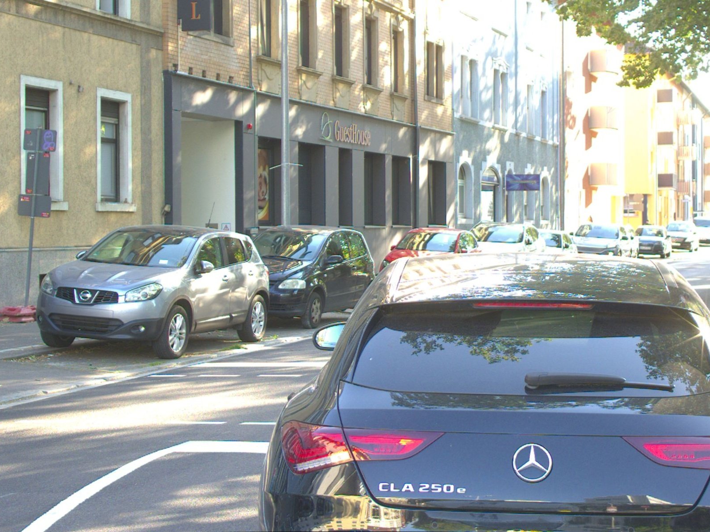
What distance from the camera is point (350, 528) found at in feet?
14.4

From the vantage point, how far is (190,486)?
30.0 ft

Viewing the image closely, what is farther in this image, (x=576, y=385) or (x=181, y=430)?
(x=181, y=430)

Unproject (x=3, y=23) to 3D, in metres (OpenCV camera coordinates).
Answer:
(-5.36, -3.69, 23.16)

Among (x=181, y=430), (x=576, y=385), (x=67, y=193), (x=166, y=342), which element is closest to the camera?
(x=576, y=385)

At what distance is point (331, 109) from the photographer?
36837 millimetres

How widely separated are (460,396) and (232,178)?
2788 cm

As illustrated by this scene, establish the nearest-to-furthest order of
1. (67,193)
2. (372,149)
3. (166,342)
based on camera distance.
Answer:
1. (166,342)
2. (67,193)
3. (372,149)

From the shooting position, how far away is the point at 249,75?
31752 millimetres

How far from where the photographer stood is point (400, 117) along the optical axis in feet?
139

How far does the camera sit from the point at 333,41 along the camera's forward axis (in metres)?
37.1

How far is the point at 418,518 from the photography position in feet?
14.3

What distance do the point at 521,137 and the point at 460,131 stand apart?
9427mm

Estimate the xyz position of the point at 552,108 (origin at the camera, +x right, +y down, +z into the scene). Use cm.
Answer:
(816, -645, 6280)

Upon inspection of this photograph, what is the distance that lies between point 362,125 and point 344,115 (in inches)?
57.6

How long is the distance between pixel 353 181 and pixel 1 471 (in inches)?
1155

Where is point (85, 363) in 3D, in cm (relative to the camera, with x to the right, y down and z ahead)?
(-319, 115, 1801)

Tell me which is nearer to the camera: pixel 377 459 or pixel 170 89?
pixel 377 459

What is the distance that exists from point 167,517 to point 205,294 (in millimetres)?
10825

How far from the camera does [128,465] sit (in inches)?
403

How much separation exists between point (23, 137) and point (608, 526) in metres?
20.5

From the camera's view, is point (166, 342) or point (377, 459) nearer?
point (377, 459)

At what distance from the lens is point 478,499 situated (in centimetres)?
430
